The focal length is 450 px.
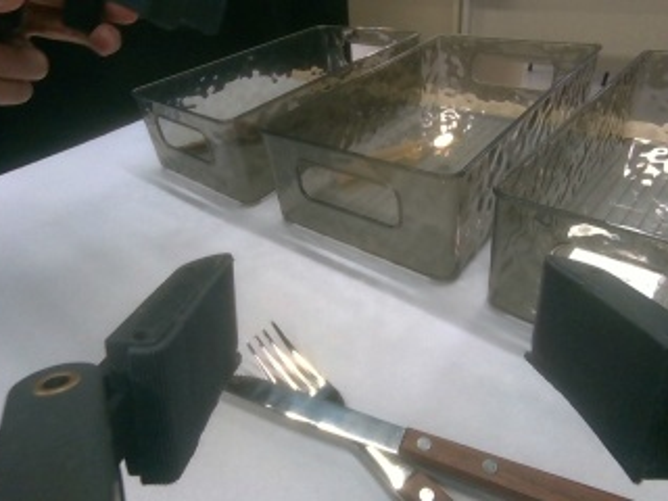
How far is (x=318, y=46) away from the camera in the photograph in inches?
22.32

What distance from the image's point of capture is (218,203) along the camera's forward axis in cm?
39.5

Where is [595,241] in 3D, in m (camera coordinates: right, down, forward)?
(0.112, -0.004, 0.191)

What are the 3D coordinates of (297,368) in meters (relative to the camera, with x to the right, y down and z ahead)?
(-0.019, 0.063, 0.243)

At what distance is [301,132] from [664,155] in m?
0.298

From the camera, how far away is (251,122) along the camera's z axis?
348mm

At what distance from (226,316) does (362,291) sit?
199 mm

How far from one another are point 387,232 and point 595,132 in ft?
0.567

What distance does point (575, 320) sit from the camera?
8.5 cm

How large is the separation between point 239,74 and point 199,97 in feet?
0.183

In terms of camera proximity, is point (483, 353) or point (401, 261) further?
point (401, 261)

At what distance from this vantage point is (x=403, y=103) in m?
0.447

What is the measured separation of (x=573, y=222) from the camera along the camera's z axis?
193 millimetres

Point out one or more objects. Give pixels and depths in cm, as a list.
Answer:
- fork (293, 370): 24.3 cm
- knife (372, 428): 20.2 cm

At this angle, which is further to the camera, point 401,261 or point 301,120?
point 301,120

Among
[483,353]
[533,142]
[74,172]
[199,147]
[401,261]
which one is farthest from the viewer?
[74,172]

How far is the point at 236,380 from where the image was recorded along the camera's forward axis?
23.2 centimetres

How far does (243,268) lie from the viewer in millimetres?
319
